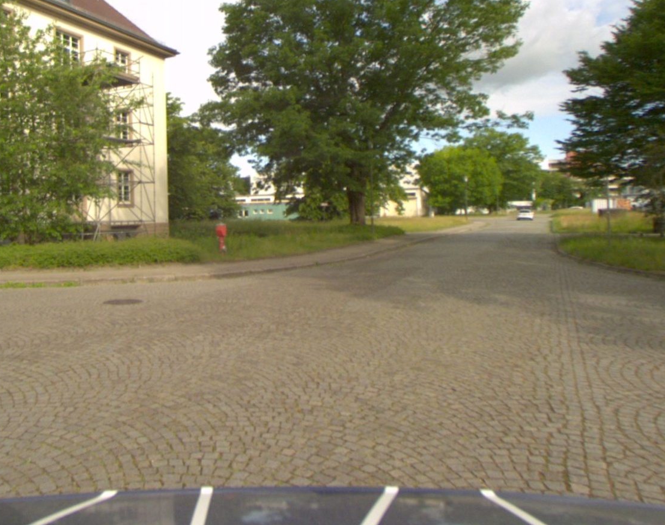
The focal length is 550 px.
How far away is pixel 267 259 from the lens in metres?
18.6

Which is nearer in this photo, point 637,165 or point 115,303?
point 115,303

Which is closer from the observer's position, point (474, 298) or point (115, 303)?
point (115, 303)

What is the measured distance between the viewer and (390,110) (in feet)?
103

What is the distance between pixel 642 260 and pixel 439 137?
22.9 meters

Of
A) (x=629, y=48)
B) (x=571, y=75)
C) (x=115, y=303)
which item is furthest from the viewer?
(x=571, y=75)

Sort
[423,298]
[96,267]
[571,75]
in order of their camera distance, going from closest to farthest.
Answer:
[423,298], [96,267], [571,75]

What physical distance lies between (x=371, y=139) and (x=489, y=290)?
21.6 meters

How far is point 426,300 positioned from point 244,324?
3.97 m

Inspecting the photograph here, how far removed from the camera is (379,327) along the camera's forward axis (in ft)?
27.9

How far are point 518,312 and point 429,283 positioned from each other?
331cm

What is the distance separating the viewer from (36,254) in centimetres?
1485

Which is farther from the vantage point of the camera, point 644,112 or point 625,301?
point 644,112

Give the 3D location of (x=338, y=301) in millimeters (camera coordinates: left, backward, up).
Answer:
(24, -10913, -726)

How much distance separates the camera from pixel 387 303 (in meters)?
10.8

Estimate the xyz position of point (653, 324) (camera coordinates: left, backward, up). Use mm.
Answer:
(-4461, -9413, -838)

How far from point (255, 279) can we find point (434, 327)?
309 inches

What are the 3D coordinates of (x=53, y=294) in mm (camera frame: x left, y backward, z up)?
(6424, -11565, -790)

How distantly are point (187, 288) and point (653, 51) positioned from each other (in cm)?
1885

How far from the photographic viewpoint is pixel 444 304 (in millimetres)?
10814

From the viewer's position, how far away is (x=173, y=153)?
41.0 m

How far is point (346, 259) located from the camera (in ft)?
67.4

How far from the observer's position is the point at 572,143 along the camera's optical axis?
1033 inches
